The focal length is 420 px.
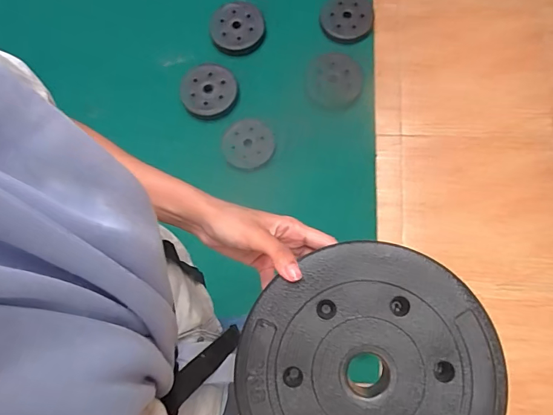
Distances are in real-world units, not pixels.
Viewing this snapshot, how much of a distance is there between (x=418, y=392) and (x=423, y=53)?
136.9 cm

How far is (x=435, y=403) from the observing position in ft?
0.925

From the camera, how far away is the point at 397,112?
1.376m

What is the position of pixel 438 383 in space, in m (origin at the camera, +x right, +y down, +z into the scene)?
(0.115, 0.124, 0.284)

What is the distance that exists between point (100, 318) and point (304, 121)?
128.1 cm

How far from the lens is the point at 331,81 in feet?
4.620

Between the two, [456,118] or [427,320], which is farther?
[456,118]

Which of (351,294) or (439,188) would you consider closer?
(351,294)

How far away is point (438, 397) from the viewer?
282 mm

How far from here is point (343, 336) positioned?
0.296 metres

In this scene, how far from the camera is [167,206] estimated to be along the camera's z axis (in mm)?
370

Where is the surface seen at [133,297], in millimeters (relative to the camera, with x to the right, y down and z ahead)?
(-85, 54, 251)

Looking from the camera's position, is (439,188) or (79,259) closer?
(79,259)

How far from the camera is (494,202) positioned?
4.168 feet

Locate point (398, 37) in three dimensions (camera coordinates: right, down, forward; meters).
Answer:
(0.423, -0.585, 1.438)

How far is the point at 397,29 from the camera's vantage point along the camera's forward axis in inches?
56.76

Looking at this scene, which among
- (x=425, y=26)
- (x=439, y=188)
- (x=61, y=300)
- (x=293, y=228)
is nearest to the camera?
(x=61, y=300)

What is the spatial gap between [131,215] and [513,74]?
1484 mm

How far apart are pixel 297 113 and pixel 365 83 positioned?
0.251 metres

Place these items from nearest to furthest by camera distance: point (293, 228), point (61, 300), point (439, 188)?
point (61, 300)
point (293, 228)
point (439, 188)

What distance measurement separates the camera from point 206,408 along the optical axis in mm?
490

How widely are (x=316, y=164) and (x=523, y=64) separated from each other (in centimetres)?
76.8

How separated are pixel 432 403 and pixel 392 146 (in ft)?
3.780
